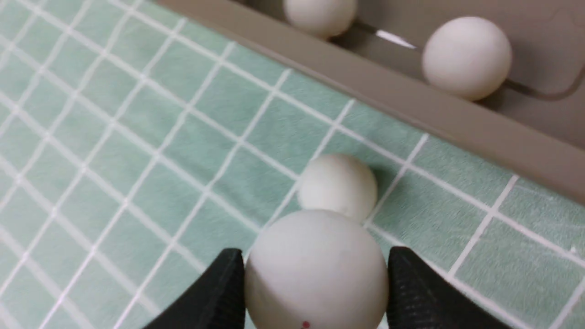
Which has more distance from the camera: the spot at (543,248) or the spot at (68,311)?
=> spot at (68,311)
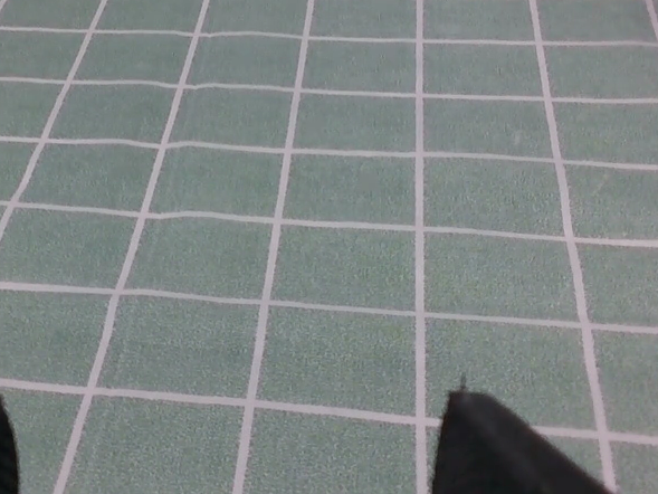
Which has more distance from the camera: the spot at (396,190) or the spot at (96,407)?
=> spot at (396,190)
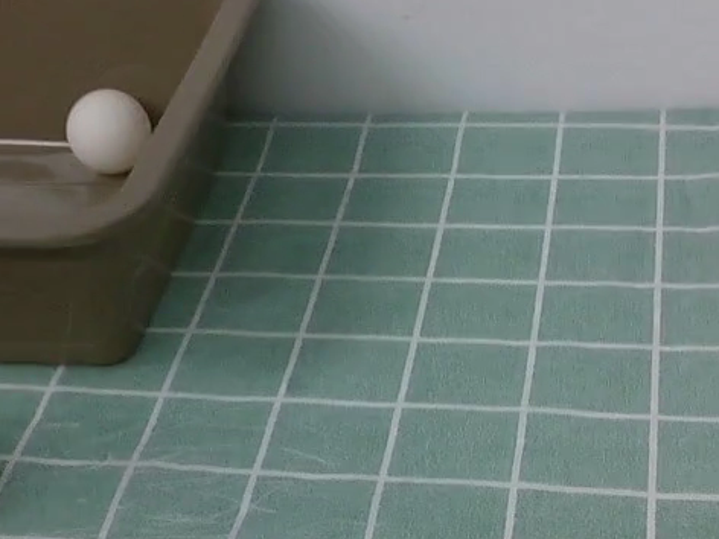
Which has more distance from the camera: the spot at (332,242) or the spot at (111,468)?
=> spot at (332,242)
